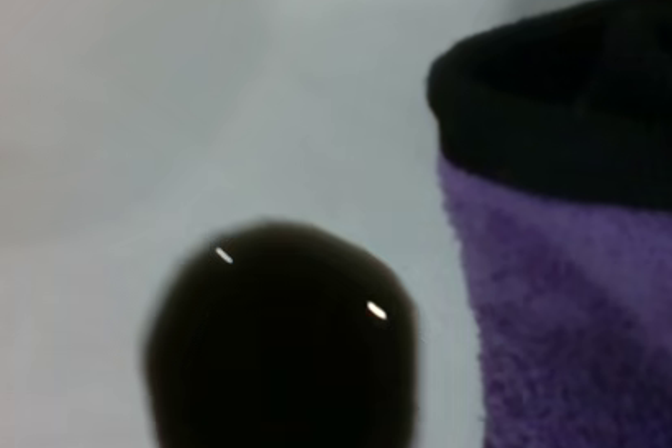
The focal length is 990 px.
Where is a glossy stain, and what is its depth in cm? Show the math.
Position in the image: (282, 376)
Edge pixels: (146, 387), (417, 387)
Size in the image = 417 - 146 = 271 px
Actual size ≈ 3.8 cm
Depth = focal length × actual size / size in the image = 990 × 3.8 / 271 = 13.9 cm
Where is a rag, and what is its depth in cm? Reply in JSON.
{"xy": [633, 386], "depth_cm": 10.4}
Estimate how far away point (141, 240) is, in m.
0.139
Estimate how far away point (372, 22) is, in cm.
13.0
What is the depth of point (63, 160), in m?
0.139
